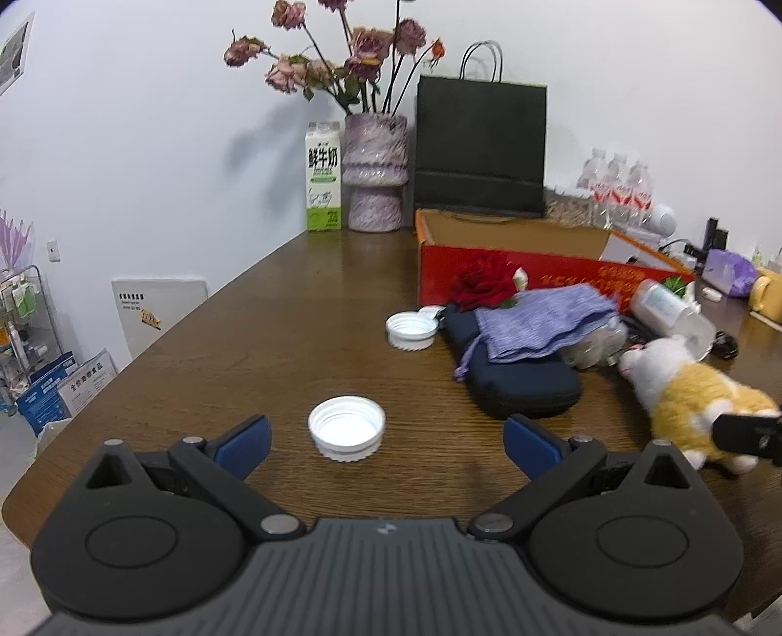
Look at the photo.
If the red rose @ <484, 283> is pushed straight away from the white bottle cap @ <346, 424>, which way does the red rose @ <484, 283> slide in the image, right or left?
Answer:
right
Suppose the photo is turned upside down. Does the white bottle cap @ <346, 424> end up nearer the top than the red rose @ <484, 283>?
Answer:
yes
Picture this frame reflected across its vertical center line. On which side of the white bottle cap @ <346, 424>, left or right, does the red rose @ <484, 283> land?
Answer:
left
